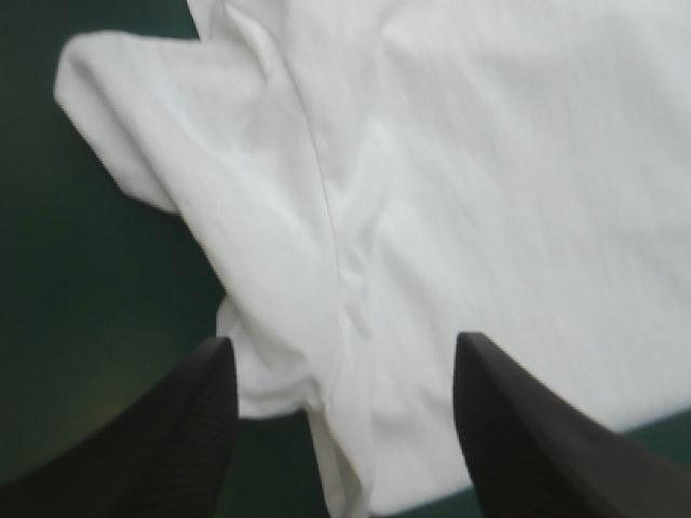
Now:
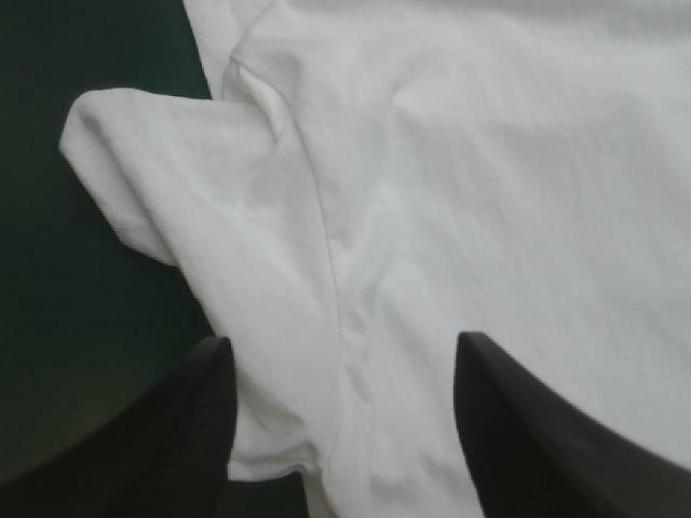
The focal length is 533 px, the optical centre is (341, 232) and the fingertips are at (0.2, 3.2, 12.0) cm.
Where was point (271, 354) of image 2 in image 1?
[272, 294]
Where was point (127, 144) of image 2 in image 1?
[120, 90]
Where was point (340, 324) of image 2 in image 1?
[338, 264]
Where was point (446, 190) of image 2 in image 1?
[438, 125]
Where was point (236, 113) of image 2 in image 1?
[226, 54]
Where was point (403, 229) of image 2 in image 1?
[396, 167]
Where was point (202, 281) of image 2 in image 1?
[202, 224]
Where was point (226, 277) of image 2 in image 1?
[225, 220]
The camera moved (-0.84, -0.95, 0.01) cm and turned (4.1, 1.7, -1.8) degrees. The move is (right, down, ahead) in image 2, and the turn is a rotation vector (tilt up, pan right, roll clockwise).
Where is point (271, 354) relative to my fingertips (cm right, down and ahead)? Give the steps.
Match in image 1: (272, 294)
Lens distortion: small
With the camera's turn undone = (272, 294) rotated by (-4.1, -1.7, 1.8) degrees = (252, 331)
Disparity in y = 331 − 354 = -23 px
Pixels from centre = 331 − 232 = 99 px
Depth = (focal length × move down − pixels from centre × move ahead) / disparity = (533 × (-0.95) − 99 × 0.01) / (-23) = (-506.35 − 0.99) / (-23) = -507.34 / (-23) = 22.1 cm
Right of the camera = (x − centre x) × depth / focal length = (271 − 341) × 22.1 / 533 = -2.9 cm
Down from the camera = (y − centre y) × depth / focal length = (354 − 232) × 22.1 / 533 = 5.1 cm
Offset = (right, down, depth) − fingertips = (-2.9, 5.1, 22.1) − (0.2, 3.2, 12.0) = (-3.1, 1.9, 10.1) cm
If I closed now, would that point be between the fingertips? no
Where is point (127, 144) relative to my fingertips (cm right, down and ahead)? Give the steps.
Match in image 1: (120, 90)
Lens distortion: small
With the camera's turn undone = (120, 90) rotated by (-4.1, -1.7, 1.8) degrees = (109, 122)
Disparity in y = 122 − 144 = -22 px
Pixels from centre = 122 − 232 = -110 px
Depth = (focal length × move down − pixels from centre × move ahead) / disparity = (533 × (-0.95) − (-110) × 0.01) / (-22) = (-506.35 − (-1.1)) / (-22) = -505.25 / (-22) = 23.0 cm
Right of the camera = (x − centre x) × depth / focal length = (127 − 341) × 23.0 / 533 = -9.2 cm
Down from the camera = (y − centre y) × depth / focal length = (144 − 232) × 23.0 / 533 = -3.8 cm
Offset = (right, down, depth) − fingertips = (-9.2, -3.8, 23.0) − (0.2, 3.2, 12.0) = (-9.4, -7.0, 11.0) cm
If I closed now, would that point be between the fingertips? no
